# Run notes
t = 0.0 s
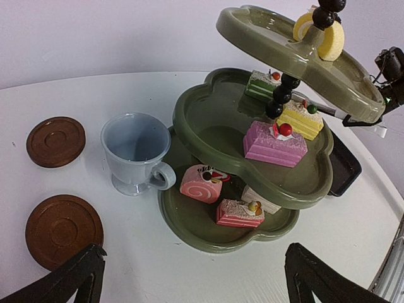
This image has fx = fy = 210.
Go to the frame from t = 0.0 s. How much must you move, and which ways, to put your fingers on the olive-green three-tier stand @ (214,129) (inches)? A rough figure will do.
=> Right by 1 inch, up by 0 inches, forward by 7 inches
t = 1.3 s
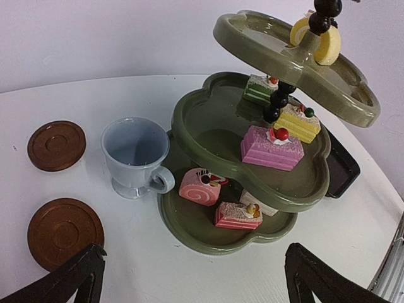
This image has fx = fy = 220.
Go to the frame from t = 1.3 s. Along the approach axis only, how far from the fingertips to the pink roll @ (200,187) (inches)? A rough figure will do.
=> Roughly 7 inches
